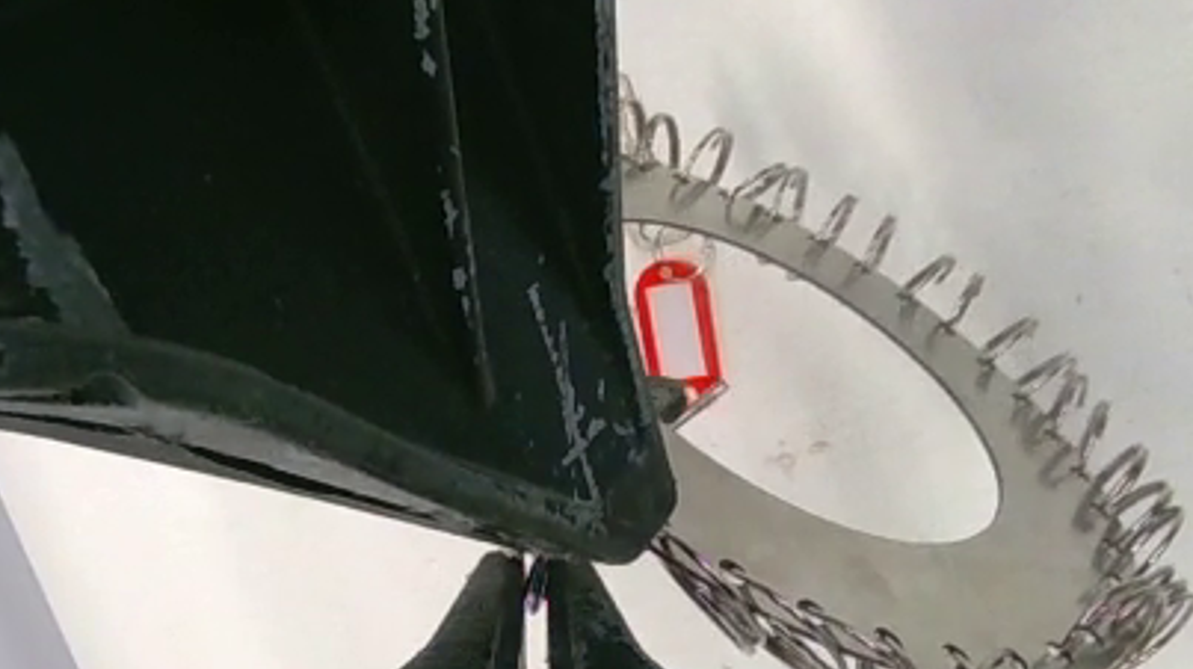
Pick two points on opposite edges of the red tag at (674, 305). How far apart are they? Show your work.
Actual size ≈ 3.9 cm
Edge pixels: (668, 263), (685, 383)
Size in the image = √((685 - 668)² + (383 - 263)²) = 121 px
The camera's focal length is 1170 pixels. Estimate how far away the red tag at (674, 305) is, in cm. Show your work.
Depth = focal length · actual size / size in the image = 1170 · 3.9 / 121 = 37.7 cm
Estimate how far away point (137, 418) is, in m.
0.078
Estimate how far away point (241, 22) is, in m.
0.086
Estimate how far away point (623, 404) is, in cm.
12.8
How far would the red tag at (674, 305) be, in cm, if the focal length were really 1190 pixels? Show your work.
Depth = focal length · actual size / size in the image = 1190 · 3.9 / 121 = 38.4 cm
